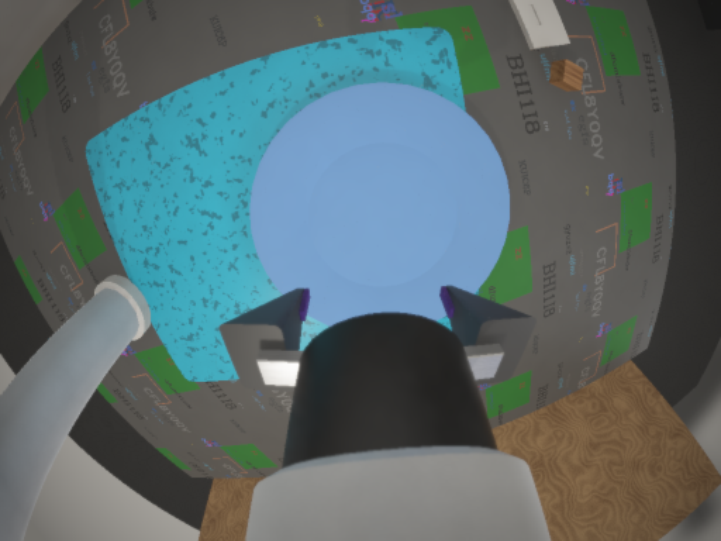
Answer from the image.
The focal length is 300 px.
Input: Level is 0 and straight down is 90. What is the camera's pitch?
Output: approximately 64°
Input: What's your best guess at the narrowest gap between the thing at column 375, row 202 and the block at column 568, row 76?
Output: approximately 11 cm
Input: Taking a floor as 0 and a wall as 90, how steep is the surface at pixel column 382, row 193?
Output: approximately 0°
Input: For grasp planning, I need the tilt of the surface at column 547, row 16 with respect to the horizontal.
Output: approximately 1°
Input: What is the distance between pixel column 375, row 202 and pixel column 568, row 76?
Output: approximately 24 cm
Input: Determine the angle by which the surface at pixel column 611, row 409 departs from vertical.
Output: approximately 0°
